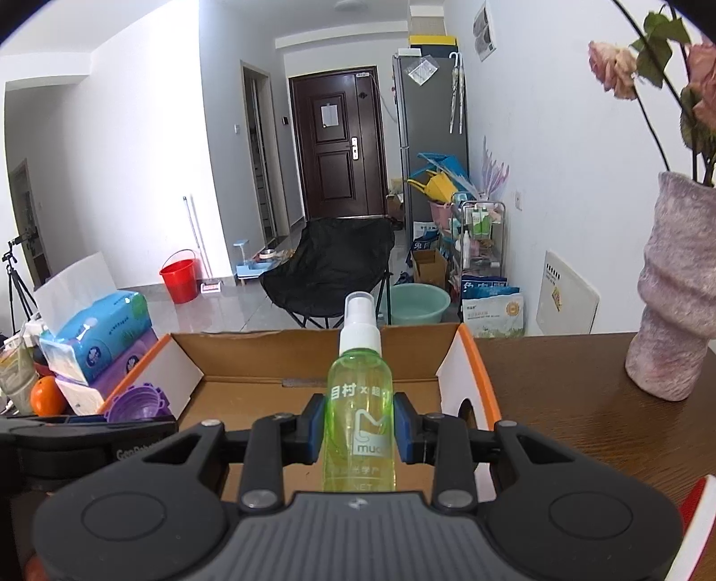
the cap at pixel (137, 402) or the upright green spray bottle at pixel (360, 411) farther away	The cap
camera depth of the surface at (263, 400)	343 millimetres
the surface at (323, 86) distance from viewpoint	3574 millimetres
straight-line distance the surface at (223, 393) to the upright green spray bottle at pixel (360, 411)	282 millimetres
the surface at (598, 357) or the surface at (471, 260) in front	The surface at (598, 357)
closest between the surface at (223, 393) and the surface at (476, 278)	The surface at (223, 393)
